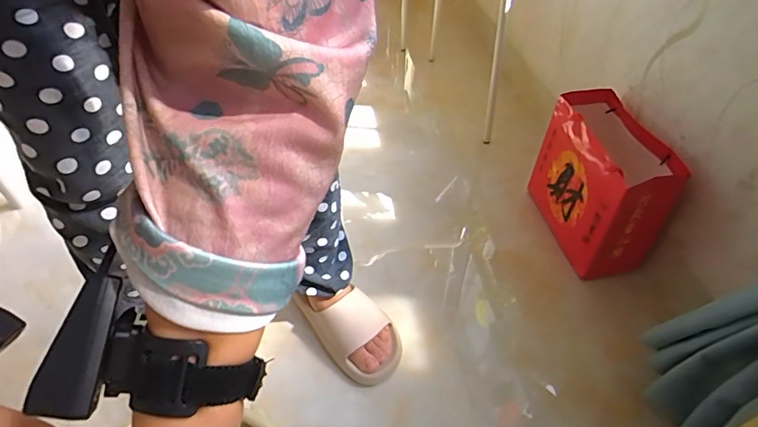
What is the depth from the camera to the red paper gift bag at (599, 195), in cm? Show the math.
Edges: (545, 133), (654, 242)
True span parallel to the image plane ≈ 29.2 cm
Apparent span = √((654 - 545)² + (242 - 133)²) = 154 px
Focal length ≈ 440 px
Distance from the camera = focal length · true span / apparent span = 440 · 29.2 / 154 = 83.4 cm
